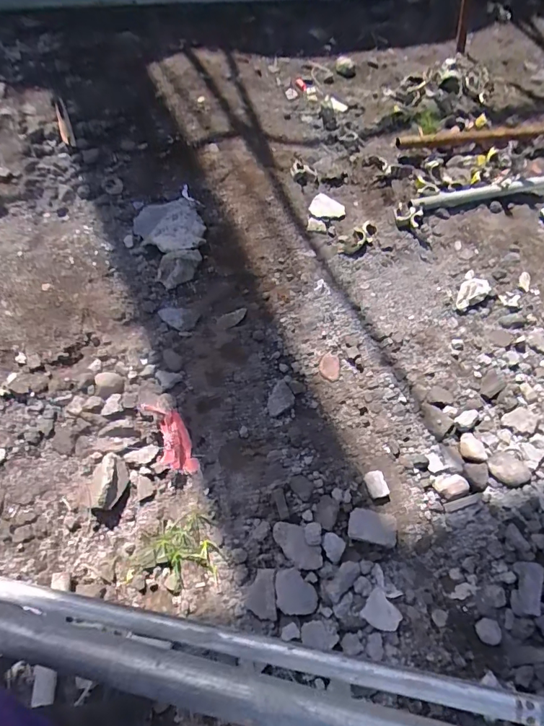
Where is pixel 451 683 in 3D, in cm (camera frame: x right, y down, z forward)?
(33.5, 59.8, 82.9)

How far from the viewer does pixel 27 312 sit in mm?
1395

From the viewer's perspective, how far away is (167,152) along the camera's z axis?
201.6cm

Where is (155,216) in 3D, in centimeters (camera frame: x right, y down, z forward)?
(-42.5, -53.3, 162.0)

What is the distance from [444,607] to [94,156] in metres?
2.010

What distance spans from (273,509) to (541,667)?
2.556 feet

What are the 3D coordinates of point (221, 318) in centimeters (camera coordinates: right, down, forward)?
(-17.0, -14.8, 148.4)

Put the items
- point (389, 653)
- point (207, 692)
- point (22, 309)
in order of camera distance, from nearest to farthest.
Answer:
point (207, 692) < point (389, 653) < point (22, 309)

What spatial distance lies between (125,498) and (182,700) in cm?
84.9

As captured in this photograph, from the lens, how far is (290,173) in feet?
6.308

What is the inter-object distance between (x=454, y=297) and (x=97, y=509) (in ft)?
4.506

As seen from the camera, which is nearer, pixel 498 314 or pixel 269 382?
pixel 269 382

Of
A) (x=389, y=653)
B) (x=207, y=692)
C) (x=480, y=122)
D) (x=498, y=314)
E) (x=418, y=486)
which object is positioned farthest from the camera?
(x=480, y=122)

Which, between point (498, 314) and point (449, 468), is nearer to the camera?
point (449, 468)

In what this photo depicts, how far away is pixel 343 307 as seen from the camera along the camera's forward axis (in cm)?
155.9

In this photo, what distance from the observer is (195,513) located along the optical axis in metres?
1.247

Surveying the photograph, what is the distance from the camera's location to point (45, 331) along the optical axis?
4.582 feet

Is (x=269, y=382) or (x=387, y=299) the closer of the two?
(x=269, y=382)

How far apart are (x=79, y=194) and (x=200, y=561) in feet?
4.431

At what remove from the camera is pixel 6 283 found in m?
1.443

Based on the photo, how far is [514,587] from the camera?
1.180 meters

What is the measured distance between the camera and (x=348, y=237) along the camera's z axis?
5.670ft

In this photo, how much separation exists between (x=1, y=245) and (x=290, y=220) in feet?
3.371
